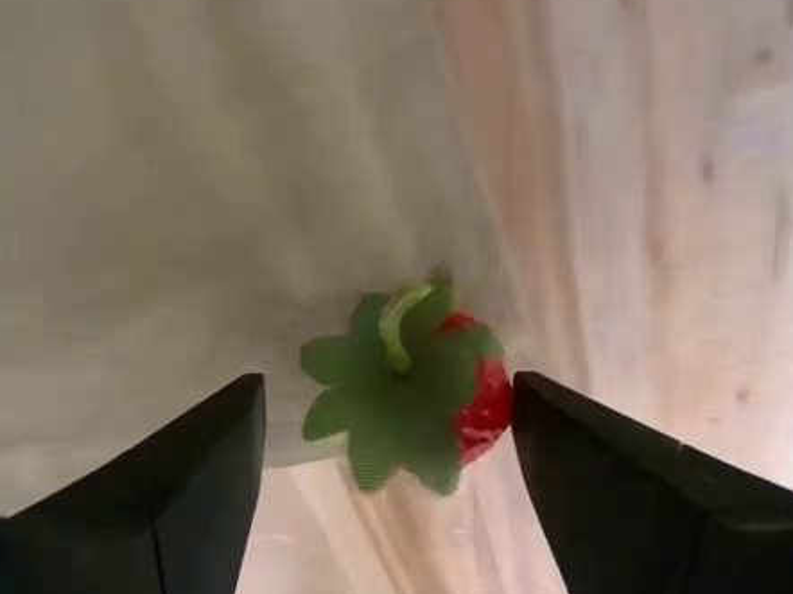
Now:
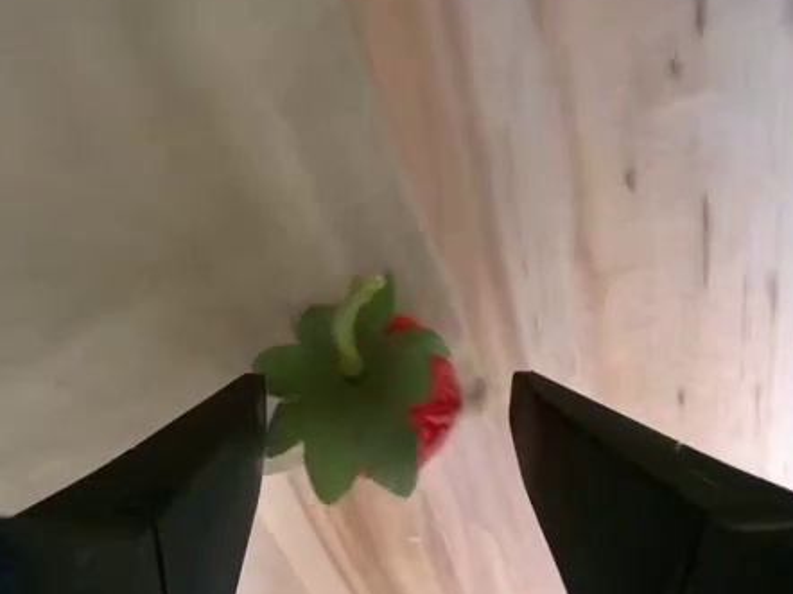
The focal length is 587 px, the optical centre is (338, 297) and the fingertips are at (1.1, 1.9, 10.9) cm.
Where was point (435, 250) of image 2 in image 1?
[503, 241]
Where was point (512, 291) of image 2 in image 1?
[578, 283]
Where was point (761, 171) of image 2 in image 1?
out of view
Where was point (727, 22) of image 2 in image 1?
out of view
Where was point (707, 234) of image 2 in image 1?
[783, 227]
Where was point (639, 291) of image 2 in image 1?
[709, 285]
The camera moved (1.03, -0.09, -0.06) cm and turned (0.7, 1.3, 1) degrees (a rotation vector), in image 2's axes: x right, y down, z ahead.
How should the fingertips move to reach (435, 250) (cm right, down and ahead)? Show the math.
Same point in image 1: (503, 241)
Lens distortion: small
Corrected for the turn = (503, 241) rotated by (-0.7, -1.3, -1) degrees = (488, 246)
Parallax in x = 488 - 435 = 53 px
Pixels from centre = 488 - 338 = 150 px
Depth = (focal length * move right - pixels from centre * move ahead) / parallax = (587 * 1.03 - 150 * (-0.06)) / 53 = (604.61 - (-9)) / 53 = 613.61 / 53 = 11.6 cm
Right of the camera = (x - centre x) * depth / focal length = (435 - 338) * 11.6 / 587 = 1.9 cm
Down from the camera = (y - centre y) * depth / focal length = (250 - 297) * 11.6 / 587 = -0.9 cm
From the fingertips = (right, down, depth) - fingertips = (1.9, -0.9, 11.6) - (1.1, 1.9, 10.9) = (0.8, -2.8, 0.7) cm
Would closing now pinch that exact spot? no
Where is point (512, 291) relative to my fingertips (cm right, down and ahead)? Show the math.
Same point in image 1: (578, 283)
Lens distortion: small
Corrected for the turn = (578, 283) rotated by (-0.7, -1.3, -1) degrees = (562, 286)
Parallax in x = 562 - 512 = 50 px
Pixels from centre = 562 - 338 = 224 px
Depth = (focal length * move right - pixels from centre * move ahead) / parallax = (587 * 1.03 - 224 * (-0.06)) / 50 = (604.61 - (-13.44)) / 50 = 618.05 / 50 = 12.4 cm
Right of the camera = (x - centre x) * depth / focal length = (512 - 338) * 12.4 / 587 = 3.7 cm
Down from the camera = (y - centre y) * depth / focal length = (291 - 297) * 12.4 / 587 = -0.1 cm
From the fingertips = (right, down, depth) - fingertips = (3.7, -0.1, 12.4) - (1.1, 1.9, 10.9) = (2.6, -2.0, 1.5) cm
Would closing now pinch that exact spot? no
